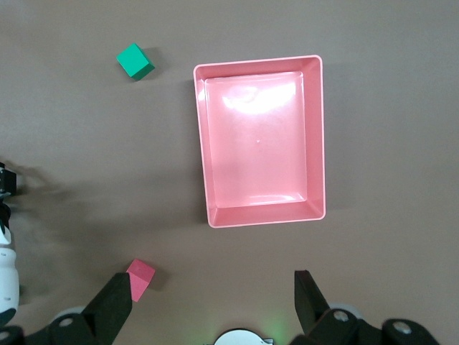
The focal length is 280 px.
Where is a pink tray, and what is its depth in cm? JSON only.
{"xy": [315, 136], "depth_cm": 56.5}
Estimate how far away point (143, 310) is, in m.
0.72
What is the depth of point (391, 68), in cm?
60.1
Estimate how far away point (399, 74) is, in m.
0.60
